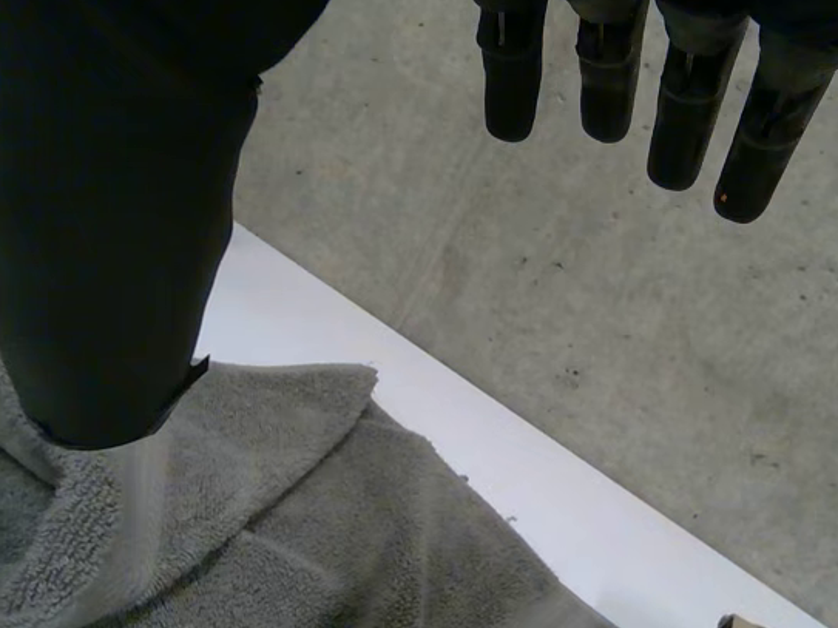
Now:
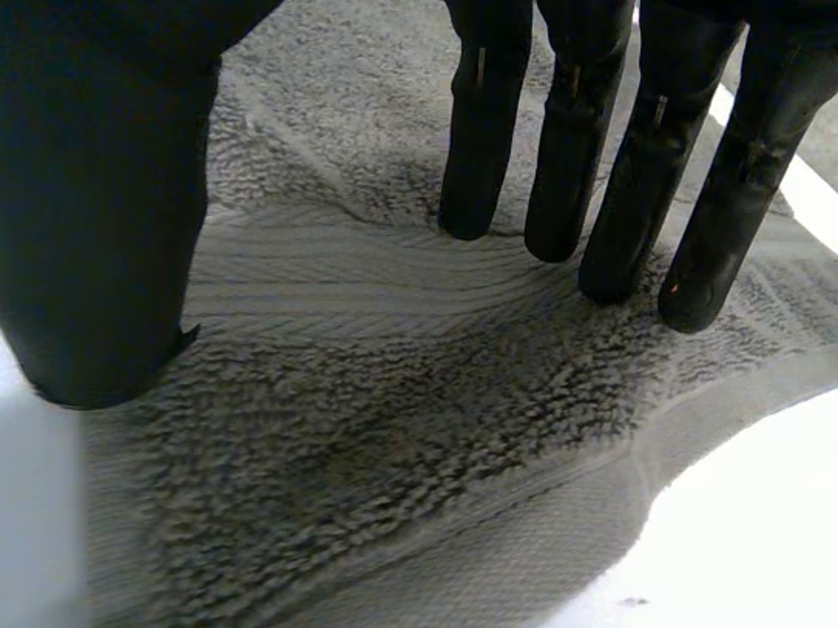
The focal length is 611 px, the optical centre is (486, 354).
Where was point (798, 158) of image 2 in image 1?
[570, 452]
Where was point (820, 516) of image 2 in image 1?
out of view
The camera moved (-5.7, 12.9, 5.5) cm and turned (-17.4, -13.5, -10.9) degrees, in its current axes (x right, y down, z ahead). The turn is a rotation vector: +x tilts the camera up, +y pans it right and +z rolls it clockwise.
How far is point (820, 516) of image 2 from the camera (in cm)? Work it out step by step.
Match in image 1: out of view, so can't triangulate
Depth by eye ≈ 17.9 cm
